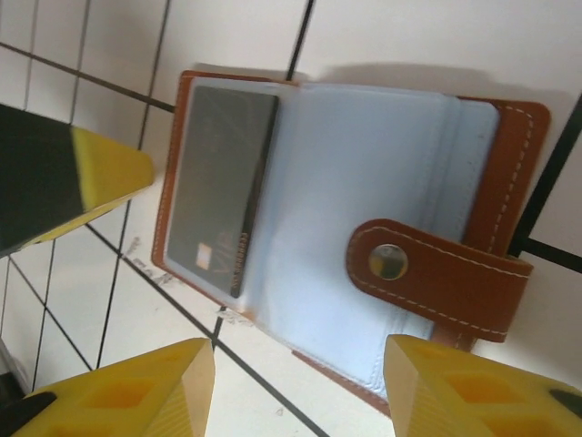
(1) How far do the fingertips need to slide left or right to match up with the grey credit card at (218, 187)? Answer in mm.
Solution: left 34
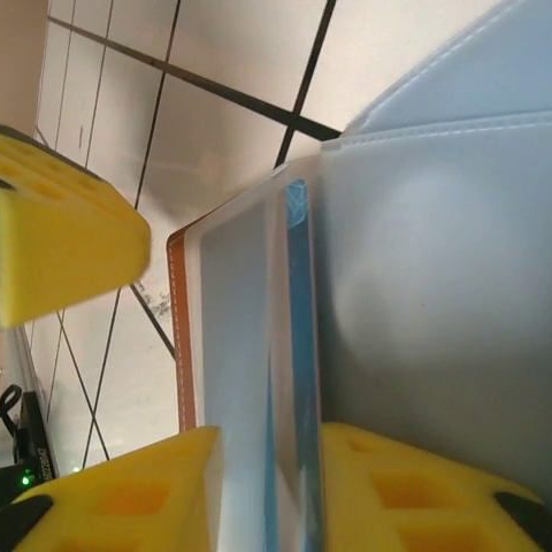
(2) How far do the fingertips need to slide left or right to match up with the thin pale credit card at (285, 346)? Answer in mm.
Solution: right 3
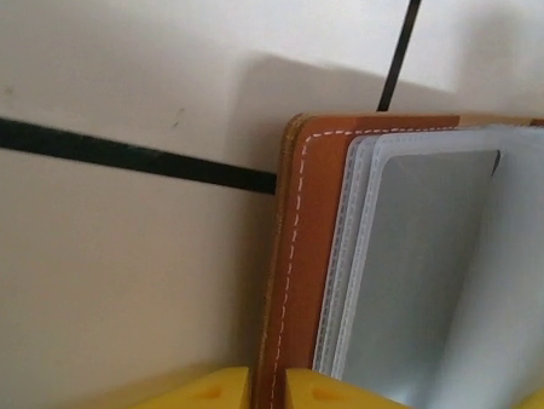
(3) How far do the fingertips need to slide left or right to match up with the card holder at (310, 237)? Answer in mm.
Solution: right 7
